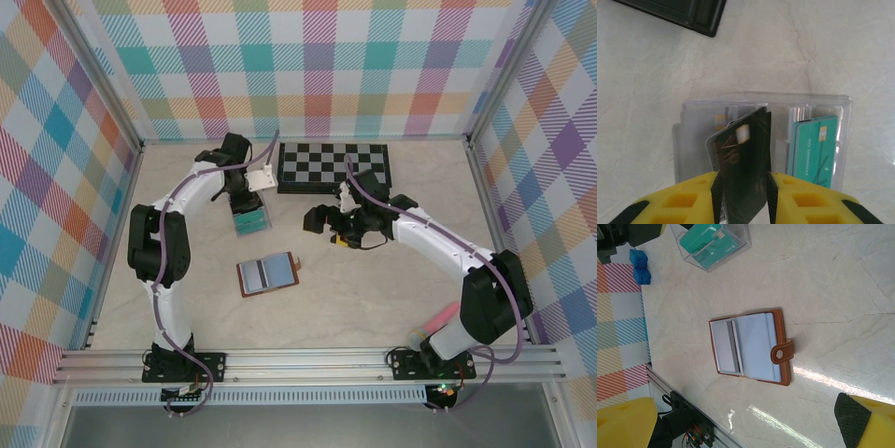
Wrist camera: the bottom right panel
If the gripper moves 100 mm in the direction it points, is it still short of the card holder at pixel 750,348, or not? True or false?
true
